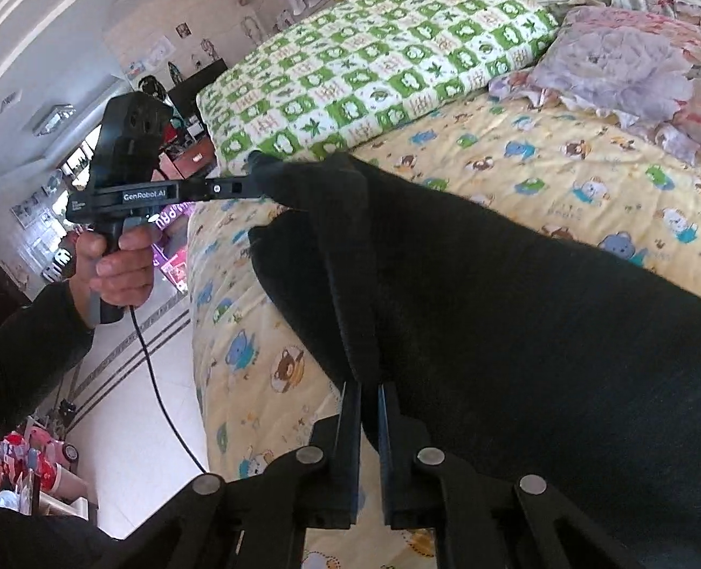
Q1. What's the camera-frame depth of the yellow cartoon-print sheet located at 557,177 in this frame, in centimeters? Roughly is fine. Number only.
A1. 22

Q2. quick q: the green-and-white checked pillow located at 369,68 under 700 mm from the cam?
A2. yes

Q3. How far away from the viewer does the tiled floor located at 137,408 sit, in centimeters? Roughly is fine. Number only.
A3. 167

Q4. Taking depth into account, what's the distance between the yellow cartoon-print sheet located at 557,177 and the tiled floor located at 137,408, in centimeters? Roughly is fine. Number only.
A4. 226

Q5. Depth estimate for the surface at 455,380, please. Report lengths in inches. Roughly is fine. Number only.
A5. 6

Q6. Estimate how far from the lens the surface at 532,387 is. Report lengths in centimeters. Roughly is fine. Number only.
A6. 12

